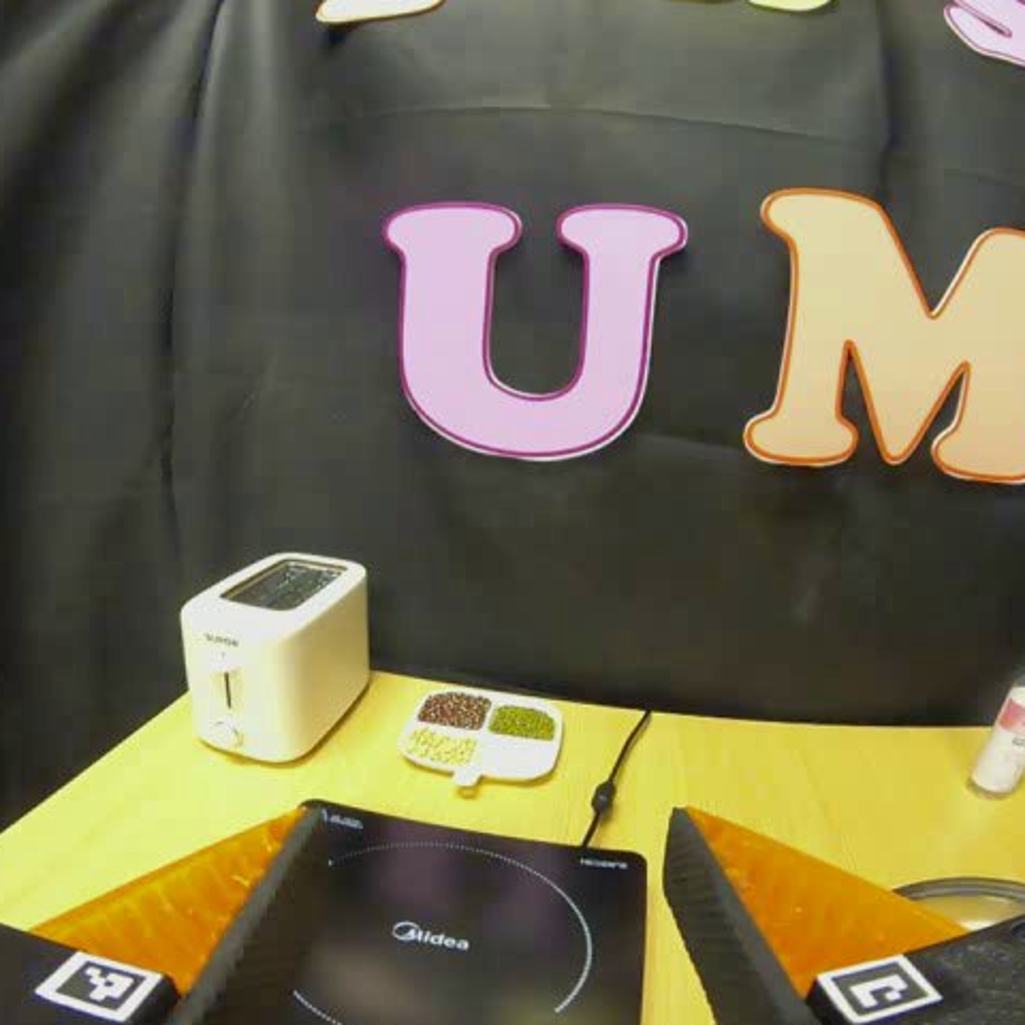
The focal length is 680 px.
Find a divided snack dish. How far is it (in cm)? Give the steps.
Location: (479, 737)
Opposite edges: (407, 727), (561, 753)
Span in pixels = √((561 - 407)² + (753 - 727)²) = 156 px
Real span ≈ 15.2 cm
Depth = focal length · real span / span in pixels = 680 · 15.2 / 156 = 66.3 cm
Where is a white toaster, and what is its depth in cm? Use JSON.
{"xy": [272, 654], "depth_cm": 52.1}
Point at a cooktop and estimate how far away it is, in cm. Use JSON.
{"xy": [447, 989], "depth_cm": 29.9}
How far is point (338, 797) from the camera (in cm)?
52.6
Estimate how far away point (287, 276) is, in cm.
67.6
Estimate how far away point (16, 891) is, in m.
0.33
